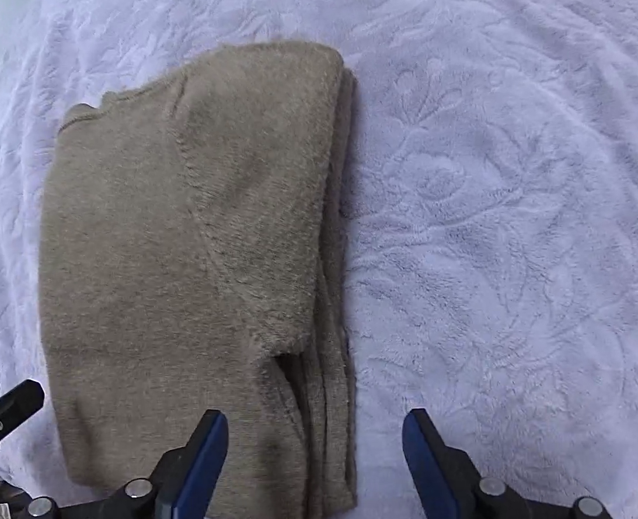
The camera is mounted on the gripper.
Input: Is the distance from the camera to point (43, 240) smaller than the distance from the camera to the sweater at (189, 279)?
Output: no
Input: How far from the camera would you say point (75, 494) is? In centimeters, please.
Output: 23.2 cm
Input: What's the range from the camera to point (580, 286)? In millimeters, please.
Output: 140 mm
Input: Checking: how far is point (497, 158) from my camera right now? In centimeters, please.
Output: 17.3 cm
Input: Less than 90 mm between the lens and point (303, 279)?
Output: no
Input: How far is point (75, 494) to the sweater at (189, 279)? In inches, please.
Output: 11.0 in
